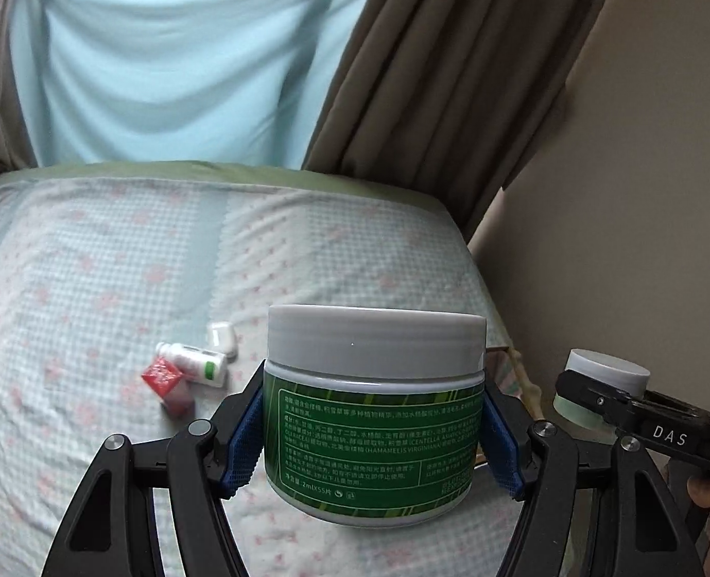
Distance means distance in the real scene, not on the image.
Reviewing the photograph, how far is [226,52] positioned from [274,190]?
1.362 feet

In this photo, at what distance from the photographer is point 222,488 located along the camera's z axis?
6.4 centimetres

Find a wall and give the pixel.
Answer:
(656, 174)

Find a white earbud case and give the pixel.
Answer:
(222, 338)

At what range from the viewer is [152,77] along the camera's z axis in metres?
0.569

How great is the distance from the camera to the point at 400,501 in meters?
0.073

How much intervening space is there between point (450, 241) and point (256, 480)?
2.116 ft

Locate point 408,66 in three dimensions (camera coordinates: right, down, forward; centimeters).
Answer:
(11.1, -48.7, 56.4)

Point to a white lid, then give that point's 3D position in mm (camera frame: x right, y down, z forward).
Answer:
(377, 342), at (5, 13, 77)

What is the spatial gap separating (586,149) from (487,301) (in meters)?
0.447

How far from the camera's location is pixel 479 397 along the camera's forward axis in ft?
0.288

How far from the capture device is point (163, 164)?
64.3 centimetres

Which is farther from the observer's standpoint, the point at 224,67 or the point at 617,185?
the point at 224,67

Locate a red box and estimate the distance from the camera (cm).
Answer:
(167,384), 30.5 cm

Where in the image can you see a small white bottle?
(198, 363)

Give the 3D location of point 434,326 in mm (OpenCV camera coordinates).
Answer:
(20, 10, 79)

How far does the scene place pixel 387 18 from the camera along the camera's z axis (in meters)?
0.467

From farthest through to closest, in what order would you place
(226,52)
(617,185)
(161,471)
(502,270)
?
(502,270) → (226,52) → (617,185) → (161,471)

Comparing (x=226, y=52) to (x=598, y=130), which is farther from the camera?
(x=226, y=52)

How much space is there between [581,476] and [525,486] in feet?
0.059

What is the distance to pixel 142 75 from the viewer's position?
1.820ft

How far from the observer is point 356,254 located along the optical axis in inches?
24.86
